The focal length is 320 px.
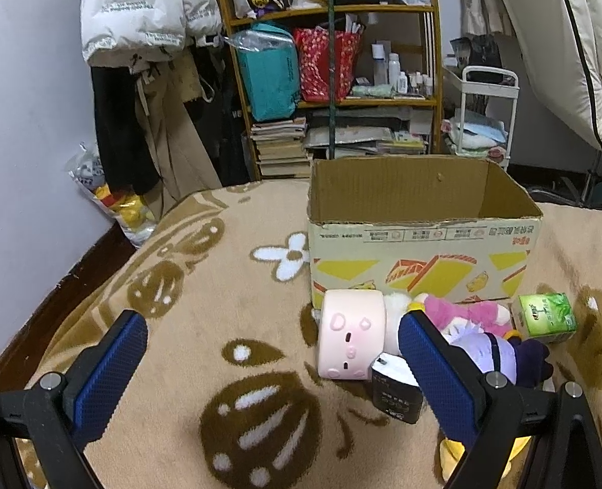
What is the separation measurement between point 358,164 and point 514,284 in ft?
0.792

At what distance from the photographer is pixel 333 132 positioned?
3.109 ft

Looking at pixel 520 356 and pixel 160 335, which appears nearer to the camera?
pixel 520 356

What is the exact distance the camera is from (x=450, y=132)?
2.999ft

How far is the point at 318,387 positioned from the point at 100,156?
1.025 m

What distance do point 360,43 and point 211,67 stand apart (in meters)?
0.576

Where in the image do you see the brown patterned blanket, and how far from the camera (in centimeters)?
[201,341], 31.8 centimeters

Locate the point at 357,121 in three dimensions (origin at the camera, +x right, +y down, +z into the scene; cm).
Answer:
(21.1, -44.3, 107.8)

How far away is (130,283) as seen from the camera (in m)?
0.395

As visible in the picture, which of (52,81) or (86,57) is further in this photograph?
(52,81)

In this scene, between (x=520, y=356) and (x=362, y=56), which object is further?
(x=362, y=56)

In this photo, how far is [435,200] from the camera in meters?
0.401

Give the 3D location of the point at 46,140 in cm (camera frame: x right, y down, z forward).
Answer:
(-87.8, -35.2, 78.7)

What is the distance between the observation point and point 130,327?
9.0 centimetres

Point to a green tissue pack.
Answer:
(544, 313)

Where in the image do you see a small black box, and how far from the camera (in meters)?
(395, 397), 0.219 meters

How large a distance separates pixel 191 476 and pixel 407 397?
0.190 meters

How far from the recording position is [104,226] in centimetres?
113.5

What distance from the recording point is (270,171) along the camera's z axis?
1.167m

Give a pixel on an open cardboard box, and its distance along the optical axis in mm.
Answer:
(421, 238), 268 mm

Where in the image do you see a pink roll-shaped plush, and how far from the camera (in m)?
(349, 336), 0.237 m

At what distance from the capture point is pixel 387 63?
95.2 centimetres
